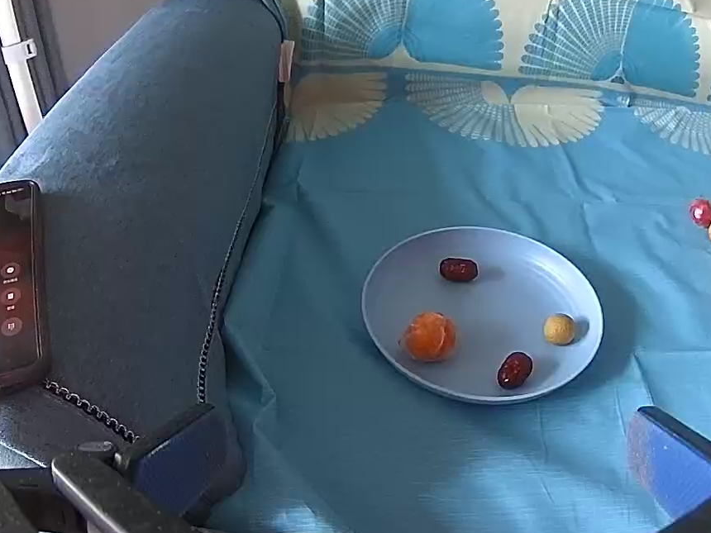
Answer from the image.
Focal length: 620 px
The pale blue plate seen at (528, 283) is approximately 20.2 centimetres in width.
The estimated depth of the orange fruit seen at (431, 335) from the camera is 46.7 centimetres.
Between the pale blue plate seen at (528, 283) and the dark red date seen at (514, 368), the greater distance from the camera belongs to the pale blue plate.
